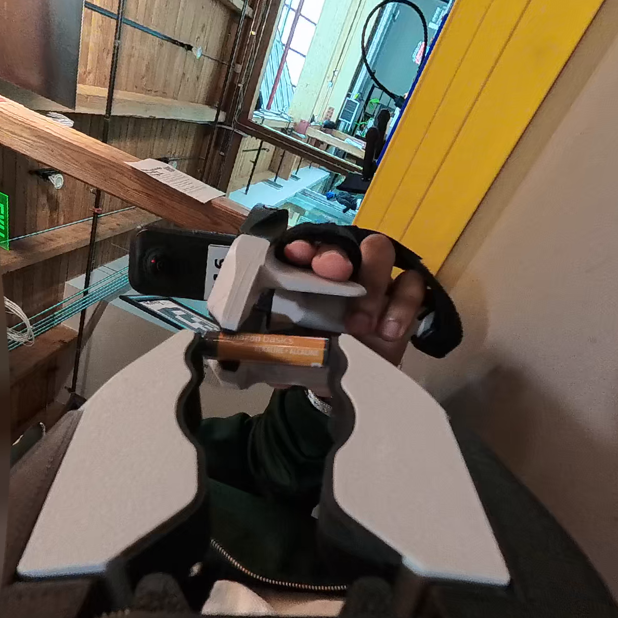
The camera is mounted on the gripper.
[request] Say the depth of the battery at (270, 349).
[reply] 13.9 centimetres, roughly.
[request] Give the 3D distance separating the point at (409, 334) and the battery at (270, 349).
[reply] Somewhere around 13.0 centimetres.
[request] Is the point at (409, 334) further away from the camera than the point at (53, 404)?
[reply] no
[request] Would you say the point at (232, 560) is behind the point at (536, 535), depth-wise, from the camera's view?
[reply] yes
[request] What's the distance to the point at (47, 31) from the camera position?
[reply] That's 207.0 centimetres.
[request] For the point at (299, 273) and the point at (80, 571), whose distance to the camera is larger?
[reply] The point at (299, 273) is the more distant one.
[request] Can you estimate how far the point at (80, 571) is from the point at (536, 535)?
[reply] Around 7.3 centimetres.
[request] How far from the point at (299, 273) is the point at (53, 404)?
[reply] It comes to 542.6 centimetres.
